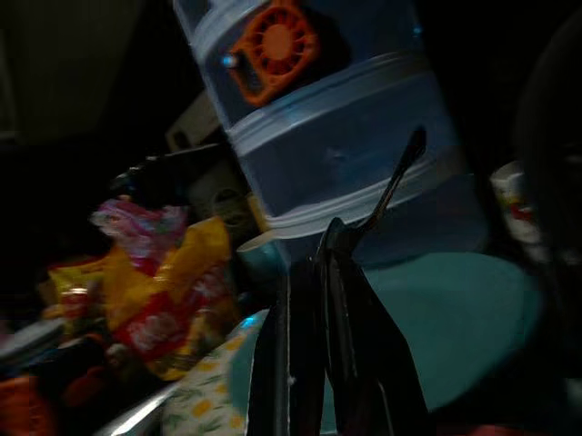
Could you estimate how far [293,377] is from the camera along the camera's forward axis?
6.4cm

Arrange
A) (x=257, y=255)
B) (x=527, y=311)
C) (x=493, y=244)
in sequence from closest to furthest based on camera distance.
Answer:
(x=527, y=311) → (x=493, y=244) → (x=257, y=255)

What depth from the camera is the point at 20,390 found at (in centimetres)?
34.8

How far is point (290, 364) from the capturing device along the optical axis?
2.59 inches

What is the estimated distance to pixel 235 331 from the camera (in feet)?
1.22

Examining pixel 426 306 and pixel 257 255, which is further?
pixel 257 255

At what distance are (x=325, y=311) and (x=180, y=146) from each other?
89.8cm

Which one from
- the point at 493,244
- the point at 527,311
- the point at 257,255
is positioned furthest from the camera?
the point at 257,255

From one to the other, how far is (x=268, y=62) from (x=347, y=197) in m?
0.15

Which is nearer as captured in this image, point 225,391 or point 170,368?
point 225,391

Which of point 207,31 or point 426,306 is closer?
point 426,306

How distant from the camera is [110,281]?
17.38 inches

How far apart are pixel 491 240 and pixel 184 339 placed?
33.7cm

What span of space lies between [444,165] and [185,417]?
318 mm

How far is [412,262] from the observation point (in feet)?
1.11

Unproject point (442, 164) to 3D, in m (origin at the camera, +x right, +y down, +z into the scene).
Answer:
(0.150, -0.046, 0.365)

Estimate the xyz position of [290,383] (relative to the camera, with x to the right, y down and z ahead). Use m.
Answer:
(0.000, 0.030, 0.063)

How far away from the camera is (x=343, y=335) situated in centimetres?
7.0

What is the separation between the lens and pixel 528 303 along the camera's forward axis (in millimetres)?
218

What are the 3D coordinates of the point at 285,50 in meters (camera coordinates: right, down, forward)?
(-0.006, -0.149, 0.339)

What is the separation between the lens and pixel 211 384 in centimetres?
29.5

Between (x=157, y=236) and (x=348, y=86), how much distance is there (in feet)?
0.94

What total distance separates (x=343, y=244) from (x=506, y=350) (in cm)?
14.3
